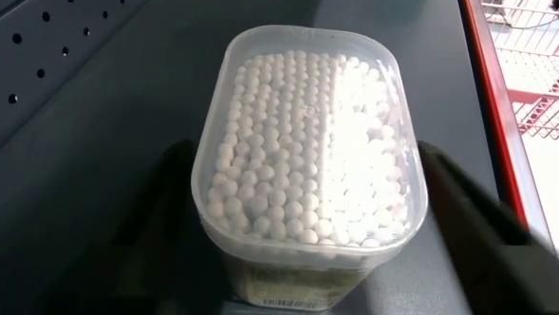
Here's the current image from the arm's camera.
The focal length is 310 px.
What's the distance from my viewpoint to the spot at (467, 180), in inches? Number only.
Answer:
4.0
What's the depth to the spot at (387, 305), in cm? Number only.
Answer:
13.7
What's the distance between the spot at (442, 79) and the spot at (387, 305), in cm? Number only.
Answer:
17.0
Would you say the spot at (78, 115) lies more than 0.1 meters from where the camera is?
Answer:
yes
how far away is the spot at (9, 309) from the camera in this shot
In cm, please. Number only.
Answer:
13.4
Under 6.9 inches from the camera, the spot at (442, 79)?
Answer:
no
